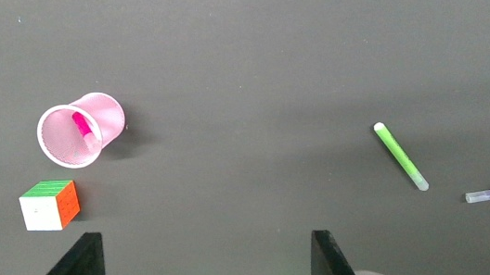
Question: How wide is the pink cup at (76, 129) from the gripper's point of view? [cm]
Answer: Best guess: 8 cm.

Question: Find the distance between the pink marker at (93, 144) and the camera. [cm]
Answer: Its depth is about 52 cm.

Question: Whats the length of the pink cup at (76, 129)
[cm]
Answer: About 12 cm.

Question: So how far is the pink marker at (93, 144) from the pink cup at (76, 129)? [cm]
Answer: roughly 6 cm

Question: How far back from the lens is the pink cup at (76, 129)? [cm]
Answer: Close to 56 cm.

